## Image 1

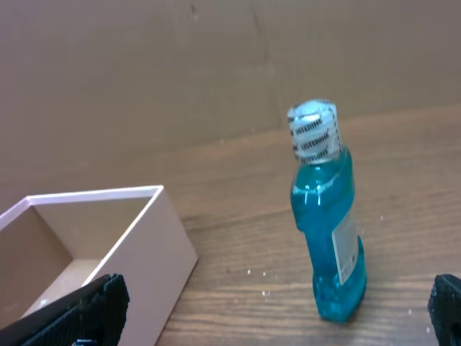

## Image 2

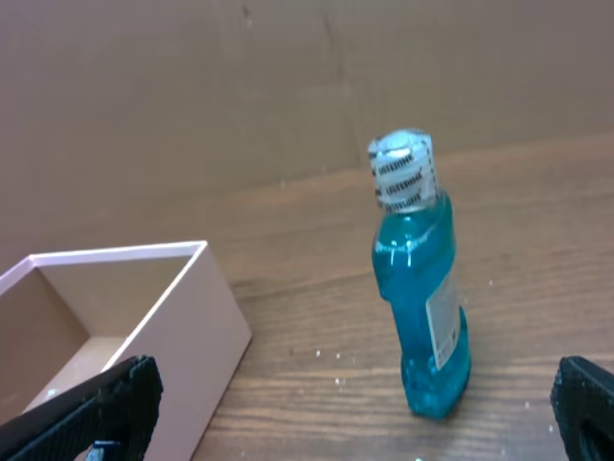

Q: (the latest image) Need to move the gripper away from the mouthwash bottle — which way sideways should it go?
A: Left
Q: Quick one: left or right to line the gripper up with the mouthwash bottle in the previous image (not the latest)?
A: Right
